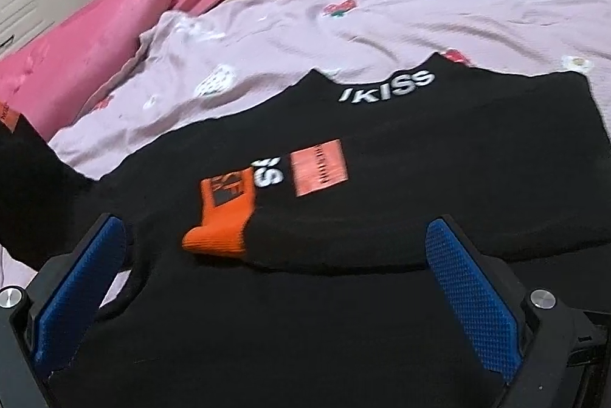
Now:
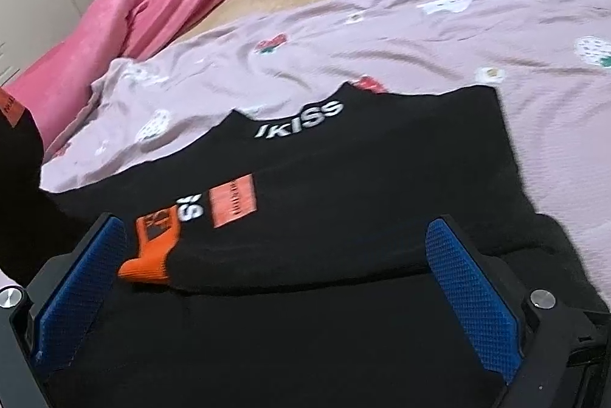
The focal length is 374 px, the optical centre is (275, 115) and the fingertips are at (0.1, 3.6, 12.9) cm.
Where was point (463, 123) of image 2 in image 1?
[558, 107]
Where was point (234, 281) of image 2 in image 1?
[322, 258]
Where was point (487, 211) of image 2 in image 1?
[584, 200]
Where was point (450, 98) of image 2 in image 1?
[544, 80]
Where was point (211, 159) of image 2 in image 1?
[289, 121]
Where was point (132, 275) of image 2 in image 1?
[198, 245]
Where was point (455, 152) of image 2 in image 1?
[556, 136]
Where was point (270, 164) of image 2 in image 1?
[358, 130]
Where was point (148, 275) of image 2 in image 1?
[219, 246]
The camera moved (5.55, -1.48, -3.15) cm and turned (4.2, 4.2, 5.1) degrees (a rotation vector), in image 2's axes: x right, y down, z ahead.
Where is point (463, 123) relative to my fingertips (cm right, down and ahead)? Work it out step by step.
In image 1: (558, 107)
Lens distortion: too large to triangulate
Estimated depth ≈ 29.1 cm
Right of the camera ≈ 16.1 cm
Down from the camera ≈ 0.6 cm
From the fingertips = (right, down, depth) − fingertips = (16.1, 0.6, 29.1) − (0.1, 3.6, 12.9) = (16.0, -3.0, 16.2) cm
Between the fingers? no
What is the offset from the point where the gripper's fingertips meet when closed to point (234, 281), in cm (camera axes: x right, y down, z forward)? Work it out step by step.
In image 1: (322, 258)
Lens distortion: too large to triangulate
Estimated depth ≈ 24.8 cm
Right of the camera ≈ -3.0 cm
Down from the camera ≈ 11.8 cm
From the fingertips = (right, down, depth) − fingertips = (-3.0, 11.8, 24.8) − (0.1, 3.6, 12.9) = (-3.1, 8.2, 11.9) cm
Between the fingers? no
